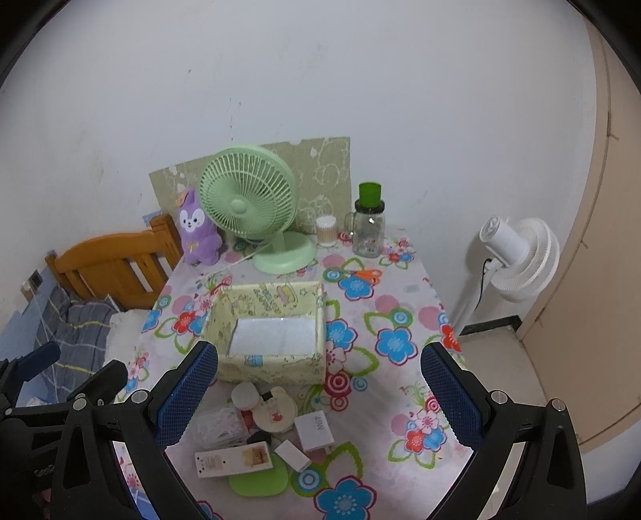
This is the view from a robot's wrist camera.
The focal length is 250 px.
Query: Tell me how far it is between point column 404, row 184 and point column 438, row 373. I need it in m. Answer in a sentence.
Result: I'd say 0.663 m.
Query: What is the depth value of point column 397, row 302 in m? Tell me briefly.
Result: 0.509 m, roughly.
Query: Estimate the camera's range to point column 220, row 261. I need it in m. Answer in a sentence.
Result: The camera is 0.682 m from point column 220, row 261.
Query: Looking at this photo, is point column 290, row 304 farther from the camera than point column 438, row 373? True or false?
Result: True
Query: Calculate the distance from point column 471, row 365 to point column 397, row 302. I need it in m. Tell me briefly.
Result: Estimated: 0.963 m.
